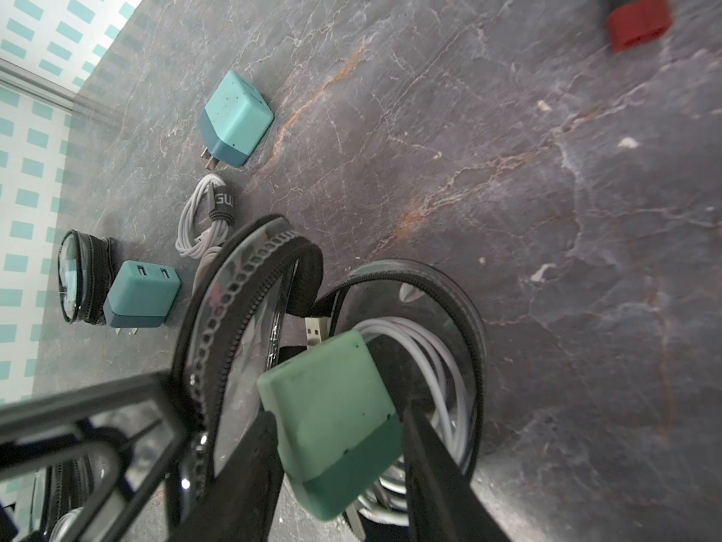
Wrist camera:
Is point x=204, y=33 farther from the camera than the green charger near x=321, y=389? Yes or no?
Yes
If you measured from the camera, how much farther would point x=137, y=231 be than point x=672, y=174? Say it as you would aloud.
Two hundred eight millimetres
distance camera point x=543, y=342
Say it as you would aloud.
One hundred thirteen millimetres
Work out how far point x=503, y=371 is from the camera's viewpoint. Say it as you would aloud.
One hundred eighteen millimetres
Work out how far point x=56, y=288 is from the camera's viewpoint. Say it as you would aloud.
Four hundred sixty-two millimetres
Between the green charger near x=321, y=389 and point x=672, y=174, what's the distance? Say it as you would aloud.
One hundred twenty-seven millimetres
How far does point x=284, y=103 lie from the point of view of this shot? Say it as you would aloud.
Two hundred one millimetres
